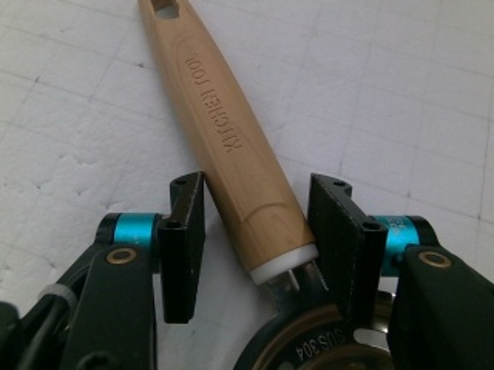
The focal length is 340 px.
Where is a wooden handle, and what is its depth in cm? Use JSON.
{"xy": [255, 202], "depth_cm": 9.4}
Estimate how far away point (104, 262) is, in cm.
6.5
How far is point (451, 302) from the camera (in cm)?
5.4
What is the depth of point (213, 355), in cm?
9.8
